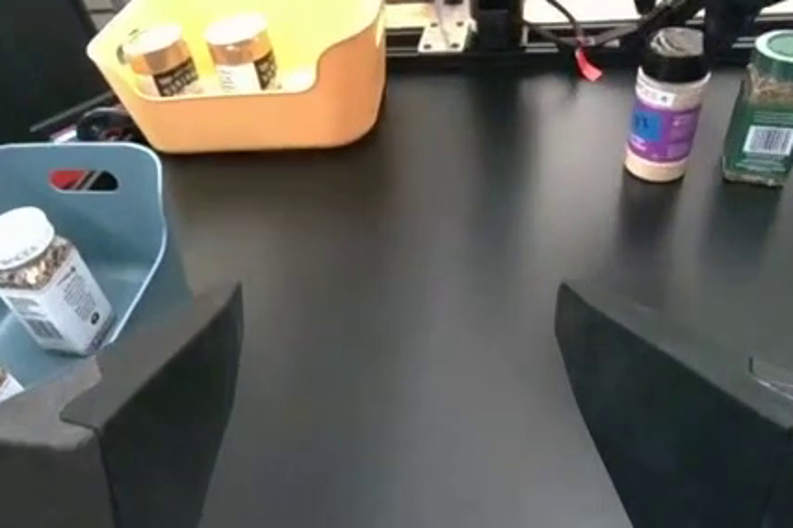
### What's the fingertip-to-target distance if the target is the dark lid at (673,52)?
Estimated at 39.4 cm.

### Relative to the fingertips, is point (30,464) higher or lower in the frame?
In the frame, point (30,464) appears lower than the fingertips.

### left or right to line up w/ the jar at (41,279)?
Easy: left.

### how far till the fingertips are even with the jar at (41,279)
24.5 cm forward.

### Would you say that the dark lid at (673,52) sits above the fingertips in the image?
Yes.

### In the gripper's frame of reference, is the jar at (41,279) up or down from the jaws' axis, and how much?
Go 12.4 cm down.

